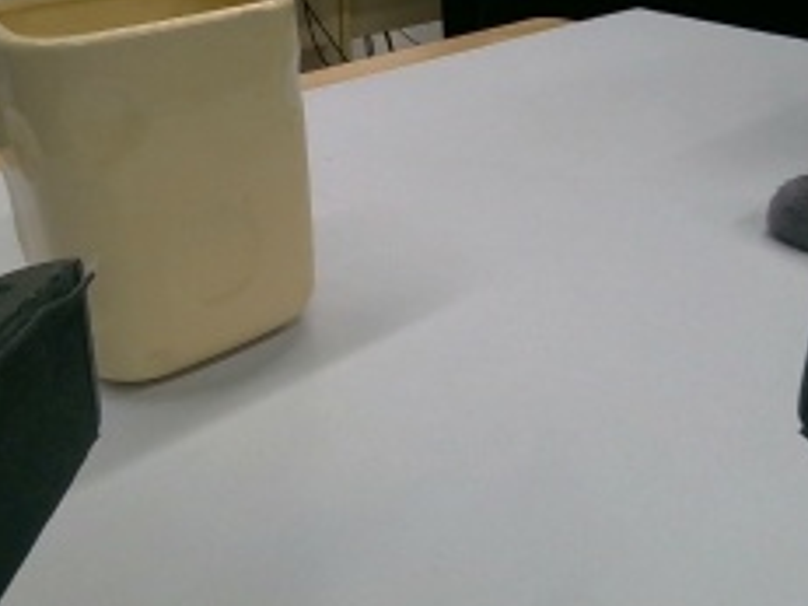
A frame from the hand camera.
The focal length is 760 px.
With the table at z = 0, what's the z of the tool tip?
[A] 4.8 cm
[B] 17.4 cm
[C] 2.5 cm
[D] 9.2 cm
D
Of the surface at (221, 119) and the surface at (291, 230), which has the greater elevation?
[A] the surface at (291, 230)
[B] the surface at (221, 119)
B
